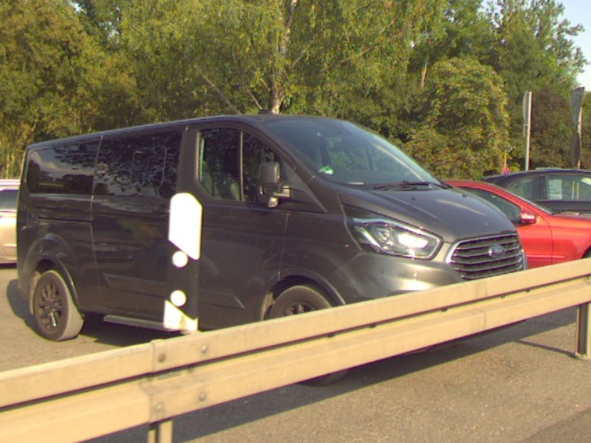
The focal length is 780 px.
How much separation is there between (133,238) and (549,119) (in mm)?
58108

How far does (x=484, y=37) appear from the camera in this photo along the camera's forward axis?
7710 centimetres

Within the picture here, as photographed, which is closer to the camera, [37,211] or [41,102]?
[37,211]

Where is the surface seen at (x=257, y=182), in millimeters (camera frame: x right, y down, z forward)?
(-292, -279, 5790)

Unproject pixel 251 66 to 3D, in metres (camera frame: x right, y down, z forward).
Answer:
(-1.28, -4.32, 22.23)

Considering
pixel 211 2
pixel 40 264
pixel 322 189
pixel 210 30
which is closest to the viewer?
pixel 322 189

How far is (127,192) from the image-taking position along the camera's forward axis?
6872 mm

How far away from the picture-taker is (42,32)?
2600 centimetres

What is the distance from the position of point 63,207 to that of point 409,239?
380 centimetres

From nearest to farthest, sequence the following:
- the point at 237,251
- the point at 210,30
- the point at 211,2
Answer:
the point at 237,251, the point at 211,2, the point at 210,30

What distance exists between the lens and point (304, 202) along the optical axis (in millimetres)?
5554

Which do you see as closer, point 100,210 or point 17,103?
point 100,210

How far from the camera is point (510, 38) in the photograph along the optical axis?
251 ft

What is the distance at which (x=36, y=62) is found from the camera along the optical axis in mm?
26967

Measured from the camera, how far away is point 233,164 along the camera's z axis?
8312mm

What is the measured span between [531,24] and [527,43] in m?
15.0

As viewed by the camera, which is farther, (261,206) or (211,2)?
(211,2)

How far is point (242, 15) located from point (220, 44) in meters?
1.92

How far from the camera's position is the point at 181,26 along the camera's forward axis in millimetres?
22461

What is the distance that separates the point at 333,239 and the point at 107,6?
60.2 m

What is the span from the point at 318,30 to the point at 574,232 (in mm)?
13448

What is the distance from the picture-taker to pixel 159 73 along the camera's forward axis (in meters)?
30.0

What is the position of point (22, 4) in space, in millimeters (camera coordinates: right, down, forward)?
(-9884, -7547, 26816)
